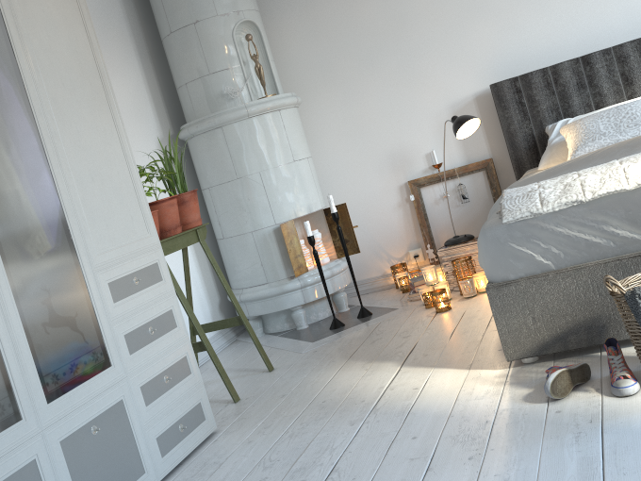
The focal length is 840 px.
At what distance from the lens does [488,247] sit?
118 inches

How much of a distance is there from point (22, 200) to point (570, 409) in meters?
2.27

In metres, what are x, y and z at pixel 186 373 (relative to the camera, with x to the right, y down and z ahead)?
(-0.52, 0.51, 3.21)

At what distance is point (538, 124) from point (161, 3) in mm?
2283

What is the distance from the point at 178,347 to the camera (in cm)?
320

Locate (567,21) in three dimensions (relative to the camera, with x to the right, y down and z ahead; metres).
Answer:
(1.40, -1.25, 4.82)

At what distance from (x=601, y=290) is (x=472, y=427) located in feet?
2.29

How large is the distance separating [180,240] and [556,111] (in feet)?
7.50

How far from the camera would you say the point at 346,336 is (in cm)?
437

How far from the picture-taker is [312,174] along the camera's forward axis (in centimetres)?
498

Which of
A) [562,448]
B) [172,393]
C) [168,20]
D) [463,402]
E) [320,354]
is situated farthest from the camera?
[168,20]

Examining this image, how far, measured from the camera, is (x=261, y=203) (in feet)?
15.7

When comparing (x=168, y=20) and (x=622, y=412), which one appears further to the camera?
(x=168, y=20)

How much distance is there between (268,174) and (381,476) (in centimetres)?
262

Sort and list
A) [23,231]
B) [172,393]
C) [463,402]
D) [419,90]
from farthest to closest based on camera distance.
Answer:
[419,90]
[23,231]
[172,393]
[463,402]

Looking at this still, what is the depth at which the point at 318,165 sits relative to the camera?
17.8 feet

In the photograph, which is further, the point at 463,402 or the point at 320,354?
the point at 320,354

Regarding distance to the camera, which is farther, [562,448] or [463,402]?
[463,402]

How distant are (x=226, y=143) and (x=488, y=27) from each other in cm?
169

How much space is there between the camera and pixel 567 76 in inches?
186

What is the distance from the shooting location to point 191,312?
3.69 m

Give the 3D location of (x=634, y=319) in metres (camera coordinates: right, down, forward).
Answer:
(0.90, 0.22, 2.47)

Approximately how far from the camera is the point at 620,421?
7.71 feet
